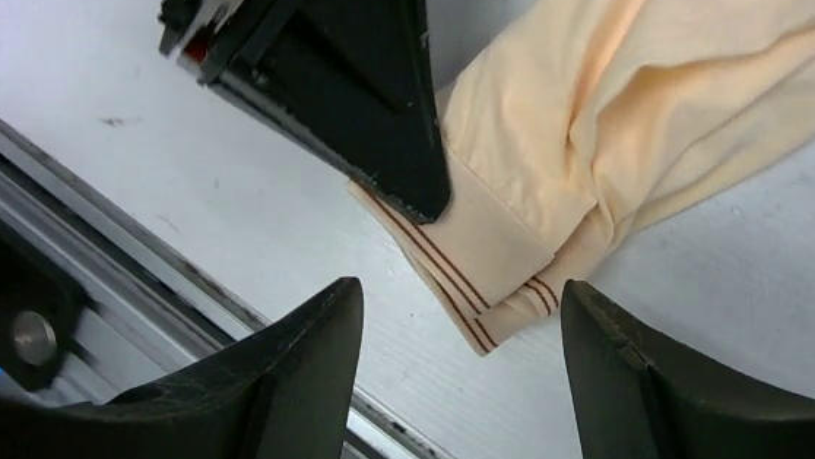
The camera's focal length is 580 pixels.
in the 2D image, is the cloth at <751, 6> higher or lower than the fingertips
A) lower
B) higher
B) higher
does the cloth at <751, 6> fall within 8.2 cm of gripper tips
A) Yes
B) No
B) No
